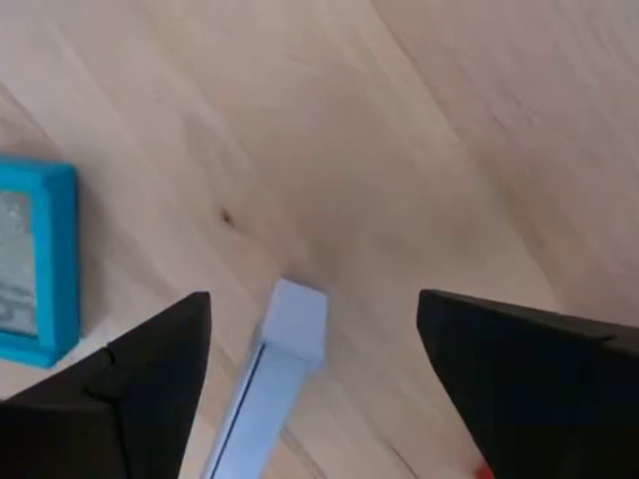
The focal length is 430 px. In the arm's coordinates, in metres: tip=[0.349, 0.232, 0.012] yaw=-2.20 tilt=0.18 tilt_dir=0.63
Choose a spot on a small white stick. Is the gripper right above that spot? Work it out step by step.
Small white stick: pixel (284, 358)
Spot straight below the gripper: (321, 307)
Offset right in the picture ≈ -0.007 m
Offset up in the picture ≈ -0.007 m
Picture right, in the arm's axes = (cos(yaw), sin(yaw)) = (cos(-2.20), sin(-2.20)) = (-0.589, -0.808)
Picture up, in the arm's axes = (-sin(yaw), cos(yaw)) = (0.808, -0.589)
Move = offset right × picture right + offset up × picture up = -0.007 × (-0.589, -0.808) + (-0.007) × (0.808, -0.589) = (-0.002, 0.010) m
Goal = tip + move = (0.349, 0.232) + (-0.002, 0.010) = (0.347, 0.242) m
Distance to move = √((-0.002)² + 0.010²) = 0.010 m
Lined up (within 0.02 m)? 0.010 < 0.02, so yes
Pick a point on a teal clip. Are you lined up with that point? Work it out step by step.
Teal clip: pixel (3, 253)
Spot straight below the gripper: (321, 307)
Offset right in the picture ≈ -0.096 m
Offset up in the picture ≈ 0.007 m
Picture right, in the arm's axes = (cos(yaw), sin(yaw)) = (cos(-2.20), sin(-2.20)) = (-0.589, -0.808)
Picture up, in the arm's axes = (-sin(yaw), cos(yaw)) = (0.808, -0.589)
Move = offset right × picture right + offset up × picture up = -0.096 × (-0.589, -0.808) + 0.007 × (0.808, -0.589) = (0.062, 0.073) m
Goal = tip + move = (0.349, 0.232) + (0.062, 0.073) = (0.411, 0.305) m
Distance to move = √(0.062² + 0.073²) = 0.096 m
Lined up (within 0.02 m)? 0.096 ≥ 0.02, so no
